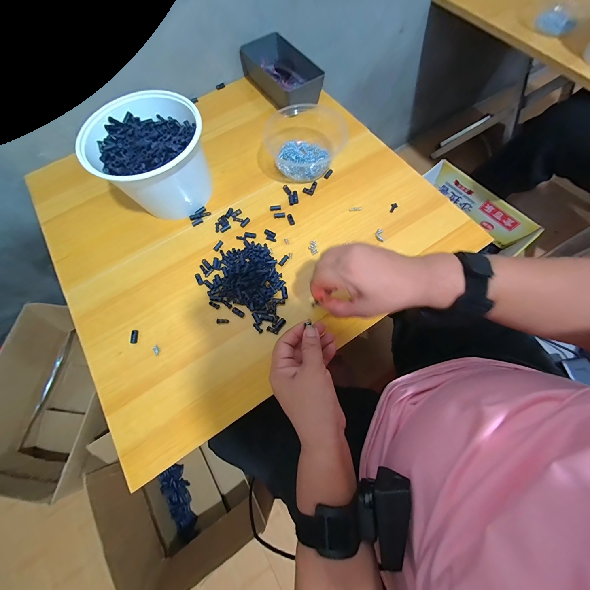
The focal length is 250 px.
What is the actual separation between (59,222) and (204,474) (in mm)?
681

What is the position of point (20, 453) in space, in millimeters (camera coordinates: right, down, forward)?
(-735, 425, 673)

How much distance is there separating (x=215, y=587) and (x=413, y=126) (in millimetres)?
1941

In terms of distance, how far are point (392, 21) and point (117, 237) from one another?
0.85m

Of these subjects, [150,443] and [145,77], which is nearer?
[150,443]

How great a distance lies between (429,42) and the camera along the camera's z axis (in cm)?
98.5

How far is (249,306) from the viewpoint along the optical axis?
1.190ft

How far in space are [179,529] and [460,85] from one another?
184.0 cm

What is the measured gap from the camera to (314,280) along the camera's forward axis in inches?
10.95

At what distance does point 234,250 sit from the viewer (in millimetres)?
390

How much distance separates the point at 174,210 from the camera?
0.41 meters

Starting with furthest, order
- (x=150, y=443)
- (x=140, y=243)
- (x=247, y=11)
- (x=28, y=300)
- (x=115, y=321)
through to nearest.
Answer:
(x=28, y=300) → (x=247, y=11) → (x=140, y=243) → (x=115, y=321) → (x=150, y=443)

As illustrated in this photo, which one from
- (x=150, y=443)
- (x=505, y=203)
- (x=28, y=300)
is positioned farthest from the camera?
(x=505, y=203)

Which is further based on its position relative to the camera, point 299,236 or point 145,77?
point 145,77

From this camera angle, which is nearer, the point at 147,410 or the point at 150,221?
the point at 147,410

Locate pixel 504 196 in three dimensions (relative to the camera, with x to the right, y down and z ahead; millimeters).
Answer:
(662, -312, 794)

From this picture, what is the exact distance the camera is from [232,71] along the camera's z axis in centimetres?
54.1

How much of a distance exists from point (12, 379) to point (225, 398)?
0.80m

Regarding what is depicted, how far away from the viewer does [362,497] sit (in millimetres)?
225

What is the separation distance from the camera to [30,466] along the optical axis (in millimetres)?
645

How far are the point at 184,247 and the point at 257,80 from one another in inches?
15.11

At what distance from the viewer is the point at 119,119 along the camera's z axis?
1.232ft

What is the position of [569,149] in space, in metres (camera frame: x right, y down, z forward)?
(0.645, -0.343, 0.591)
